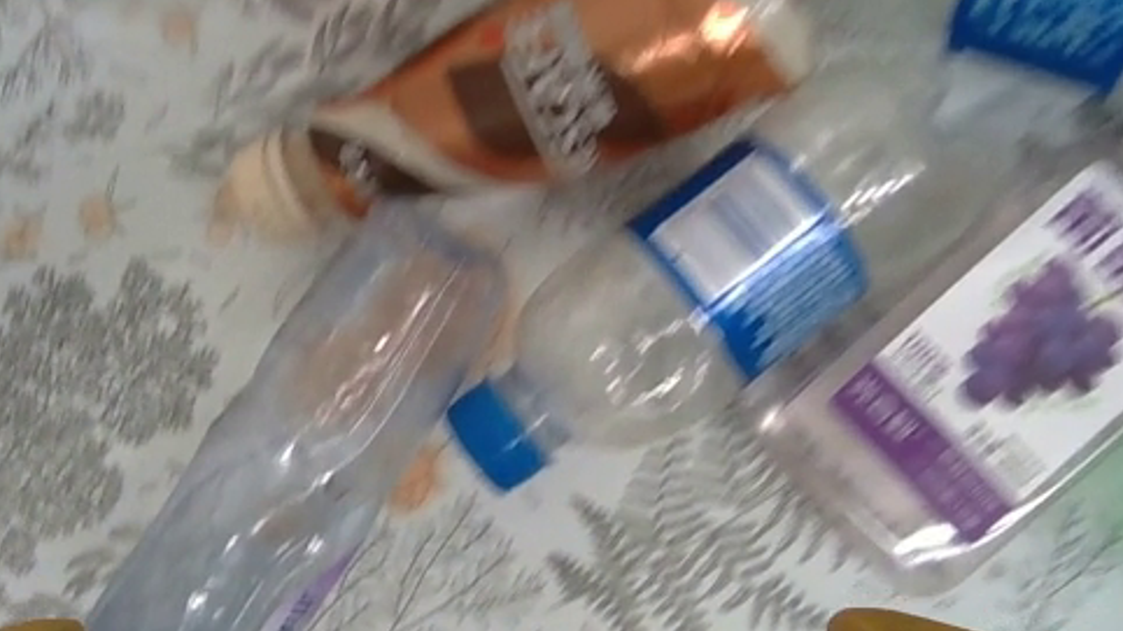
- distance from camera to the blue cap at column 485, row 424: 25.5 centimeters.
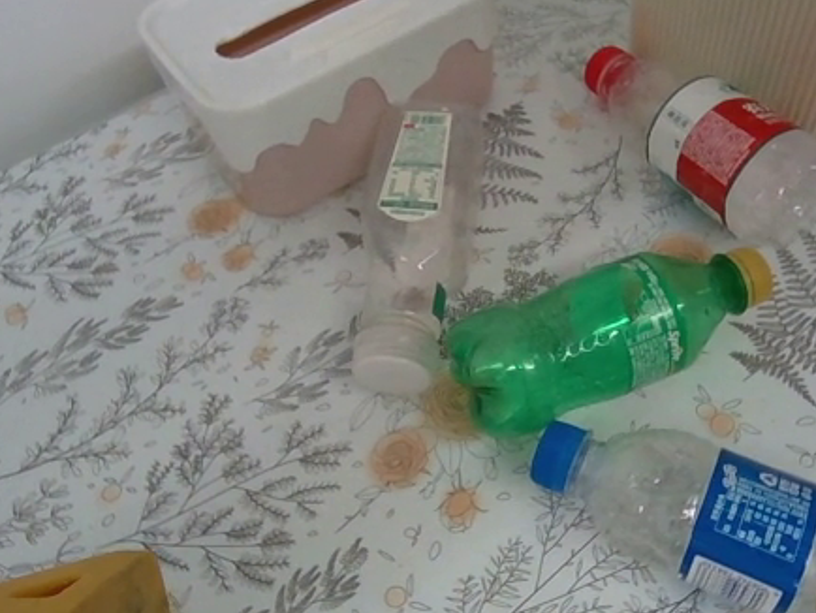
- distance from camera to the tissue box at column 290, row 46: 40.2 centimeters.
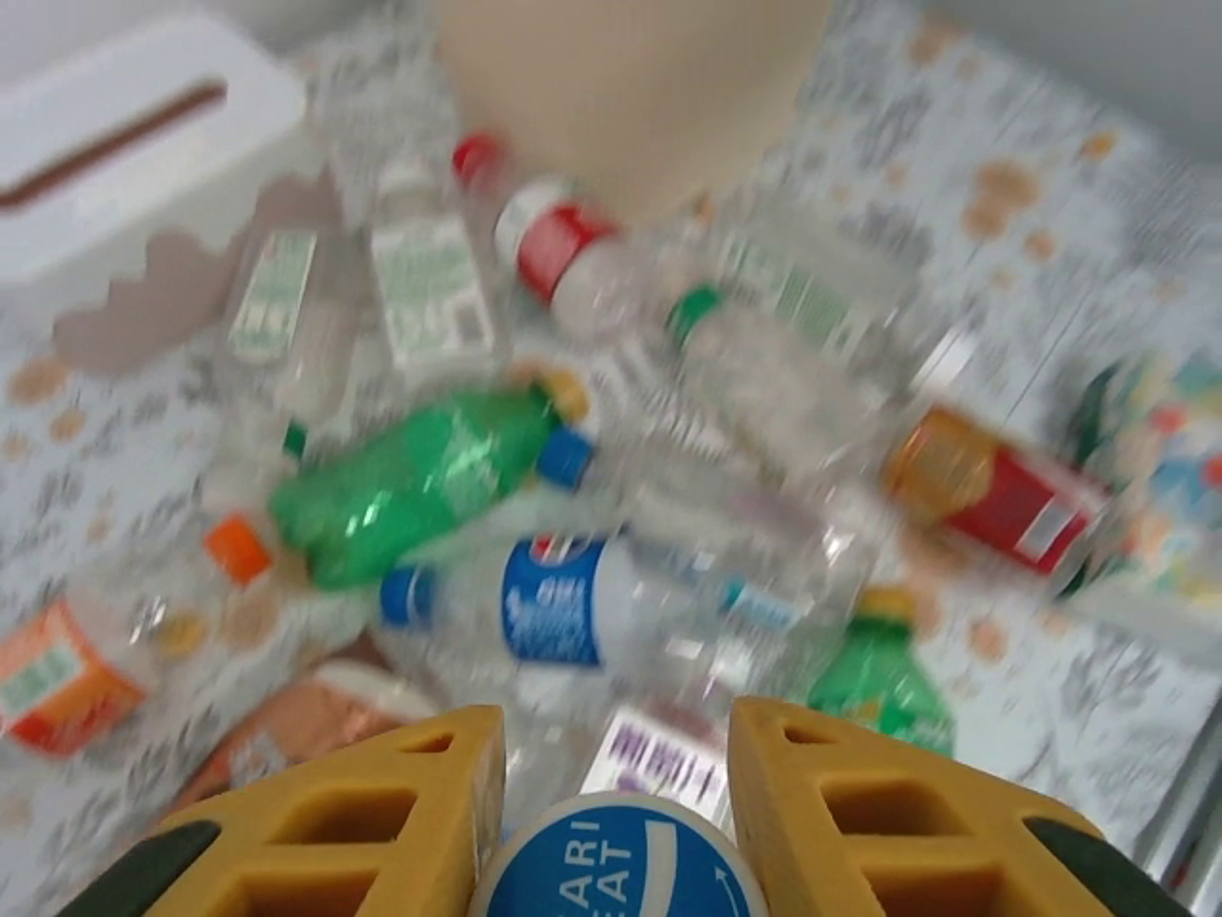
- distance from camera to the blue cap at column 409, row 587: 34.8 centimeters.
